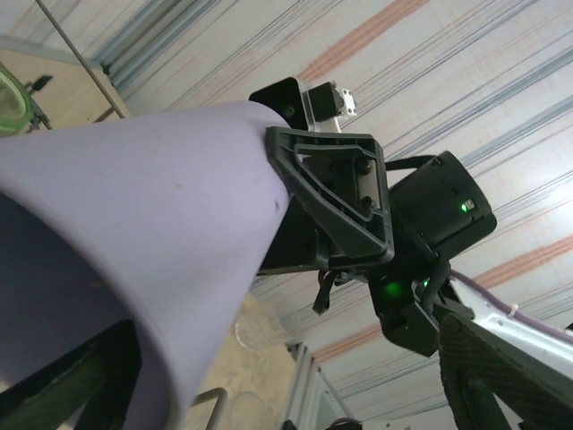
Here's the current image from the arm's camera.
- What's the distance from my viewpoint to the surface at (x=140, y=151)? In millimetres, please.
- 85mm
- What is the distance between the camera and the surface at (x=134, y=16)? In millimetres, please.
- 653mm
- What distance separates the surface at (x=215, y=136) from the surface at (x=140, y=151)? In millimetres, please.
- 32mm
- Please report how much more distance separates the camera from the surface at (x=52, y=34) than from the surface at (x=215, y=136). In millimetres, please.
- 463mm
- How far is the surface at (x=62, y=191) from where the picture was taken? In millimetres, please.
- 63mm
- What is the depth value of the surface at (x=72, y=201)? In millimetres, please.
- 63mm
